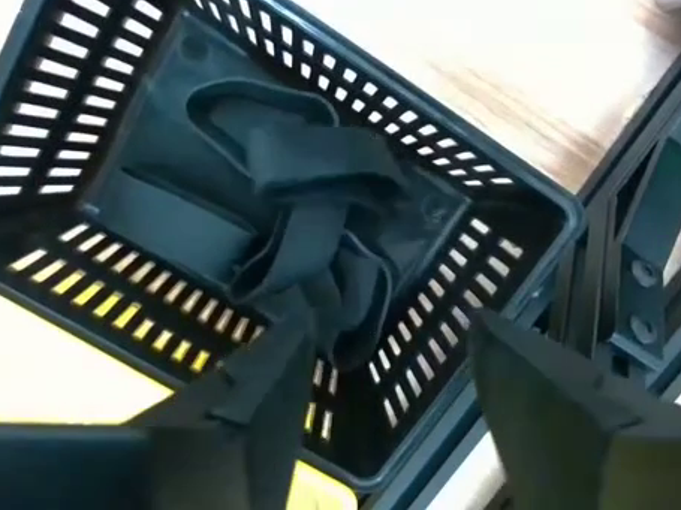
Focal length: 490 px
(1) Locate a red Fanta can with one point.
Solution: red Fanta can not visible
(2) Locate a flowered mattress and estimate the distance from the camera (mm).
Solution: not visible
